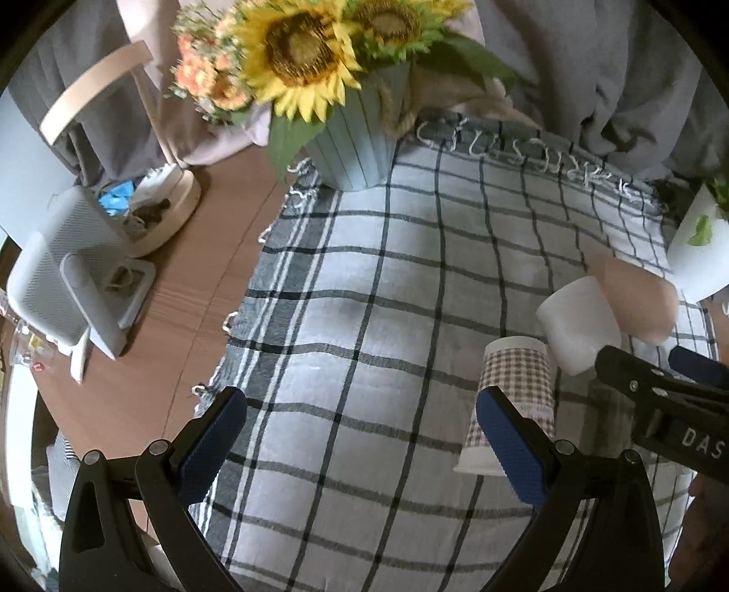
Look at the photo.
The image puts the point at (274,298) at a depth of twenty-six centimetres.
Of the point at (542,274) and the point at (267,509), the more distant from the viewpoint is the point at (542,274).
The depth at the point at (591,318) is sixteen centimetres.
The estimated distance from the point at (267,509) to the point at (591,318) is thirty centimetres.
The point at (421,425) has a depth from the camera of twenty centimetres.
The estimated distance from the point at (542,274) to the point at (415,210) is sixteen centimetres.
